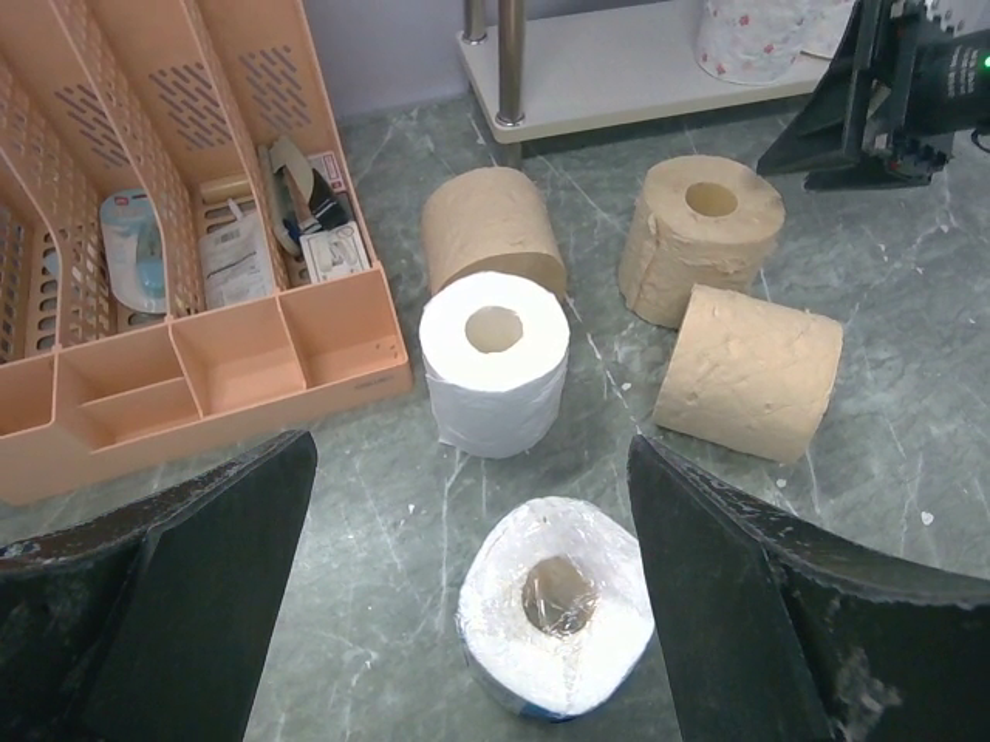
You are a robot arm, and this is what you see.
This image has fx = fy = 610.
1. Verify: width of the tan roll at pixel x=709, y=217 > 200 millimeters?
no
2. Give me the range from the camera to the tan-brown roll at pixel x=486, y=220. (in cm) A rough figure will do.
48
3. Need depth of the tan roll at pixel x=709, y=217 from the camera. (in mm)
476
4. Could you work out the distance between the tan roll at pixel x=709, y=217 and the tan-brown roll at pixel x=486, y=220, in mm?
176
